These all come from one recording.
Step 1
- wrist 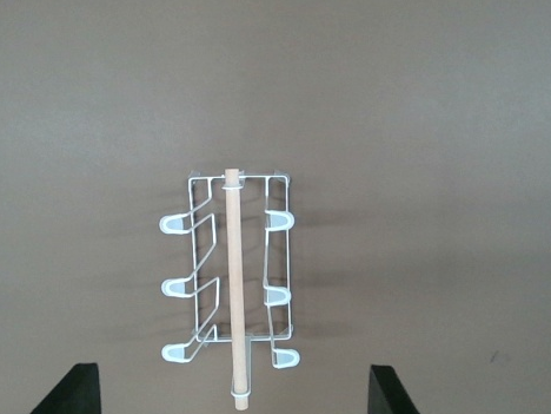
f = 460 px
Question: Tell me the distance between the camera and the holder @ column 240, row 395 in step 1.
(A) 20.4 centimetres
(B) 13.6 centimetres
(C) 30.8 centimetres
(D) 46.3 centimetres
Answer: D

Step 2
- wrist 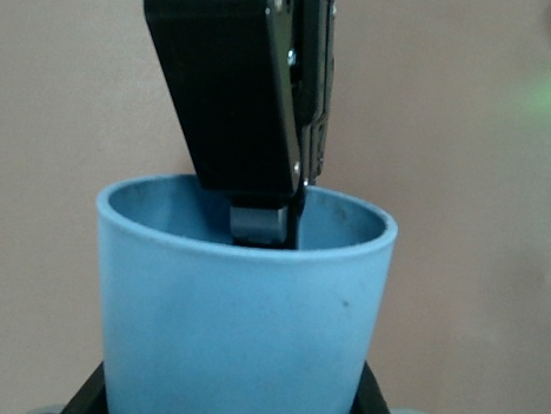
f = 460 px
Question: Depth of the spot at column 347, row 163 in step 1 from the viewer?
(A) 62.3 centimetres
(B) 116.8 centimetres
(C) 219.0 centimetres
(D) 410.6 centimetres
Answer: A

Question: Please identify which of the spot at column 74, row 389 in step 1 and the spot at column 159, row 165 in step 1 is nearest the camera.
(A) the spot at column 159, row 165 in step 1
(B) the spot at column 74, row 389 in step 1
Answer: B

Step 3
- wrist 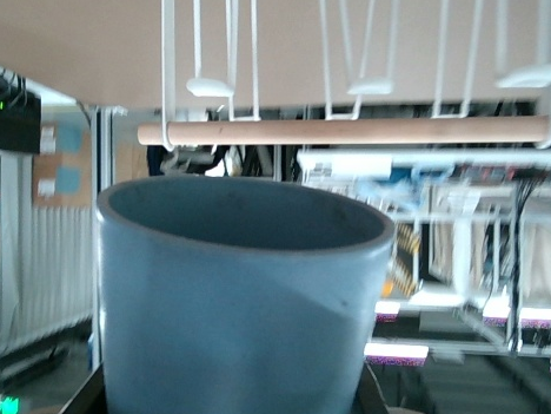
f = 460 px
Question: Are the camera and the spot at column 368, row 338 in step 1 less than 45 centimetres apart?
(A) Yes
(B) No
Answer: B

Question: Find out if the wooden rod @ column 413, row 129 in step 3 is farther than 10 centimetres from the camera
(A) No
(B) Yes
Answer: B

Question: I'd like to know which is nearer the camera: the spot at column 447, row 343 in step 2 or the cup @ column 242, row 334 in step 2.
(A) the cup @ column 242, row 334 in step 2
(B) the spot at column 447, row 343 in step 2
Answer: A

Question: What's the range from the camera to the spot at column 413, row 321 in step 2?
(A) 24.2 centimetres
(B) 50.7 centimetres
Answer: B

